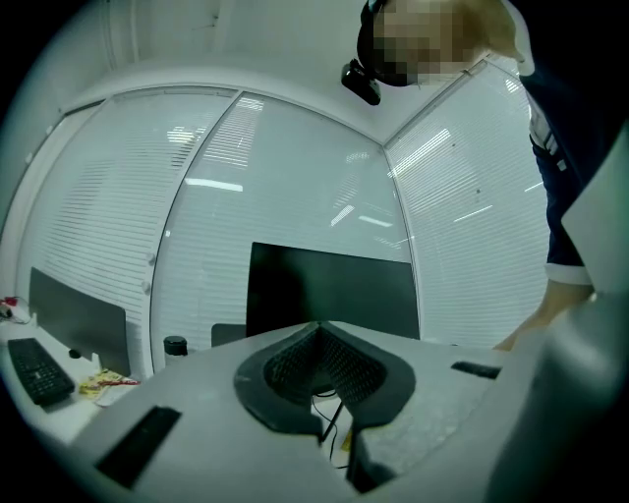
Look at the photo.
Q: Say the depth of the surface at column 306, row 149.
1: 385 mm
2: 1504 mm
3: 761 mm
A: 3
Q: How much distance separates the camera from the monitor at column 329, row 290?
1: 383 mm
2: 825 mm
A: 1
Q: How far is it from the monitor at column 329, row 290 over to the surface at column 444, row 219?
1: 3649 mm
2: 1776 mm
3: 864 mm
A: 3
